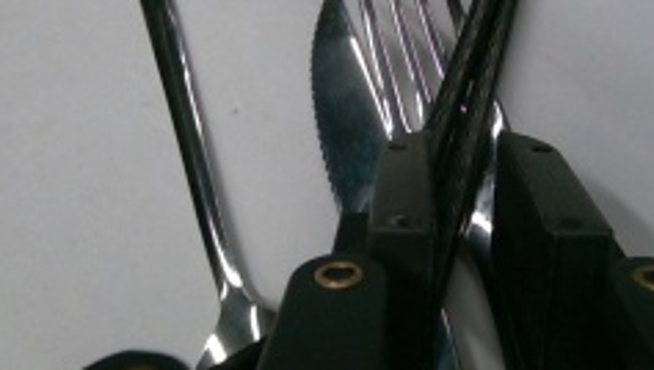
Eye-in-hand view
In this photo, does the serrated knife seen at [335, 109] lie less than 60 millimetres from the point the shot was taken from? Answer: nope
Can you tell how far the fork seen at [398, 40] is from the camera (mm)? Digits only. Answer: 135
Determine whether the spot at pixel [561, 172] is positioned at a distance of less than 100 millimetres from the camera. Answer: yep
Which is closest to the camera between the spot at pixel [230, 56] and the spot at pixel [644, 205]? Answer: spot at pixel [644, 205]
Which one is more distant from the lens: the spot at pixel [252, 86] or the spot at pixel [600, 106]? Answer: spot at pixel [252, 86]
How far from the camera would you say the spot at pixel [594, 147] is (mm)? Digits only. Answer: 116
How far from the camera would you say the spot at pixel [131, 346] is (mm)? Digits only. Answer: 127
